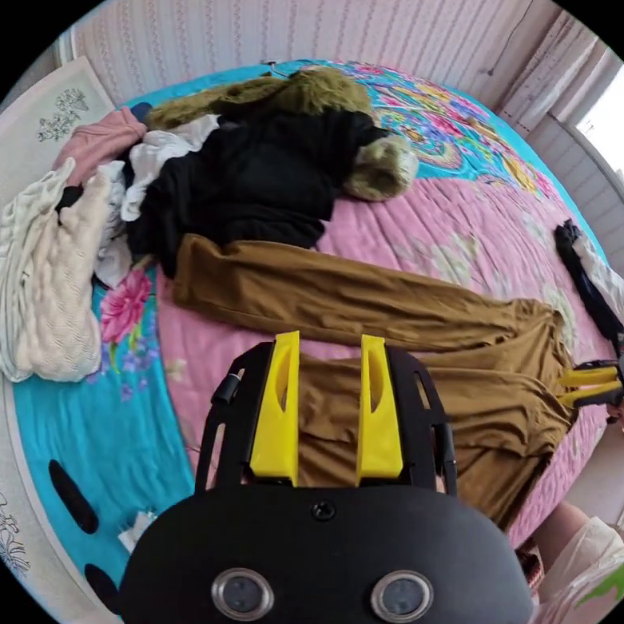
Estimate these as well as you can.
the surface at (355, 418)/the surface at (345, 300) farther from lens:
the surface at (345, 300)
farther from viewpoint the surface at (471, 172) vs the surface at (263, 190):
the surface at (471, 172)
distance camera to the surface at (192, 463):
228mm
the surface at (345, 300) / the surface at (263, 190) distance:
190mm
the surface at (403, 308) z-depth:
294mm
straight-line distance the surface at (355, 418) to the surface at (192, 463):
225mm
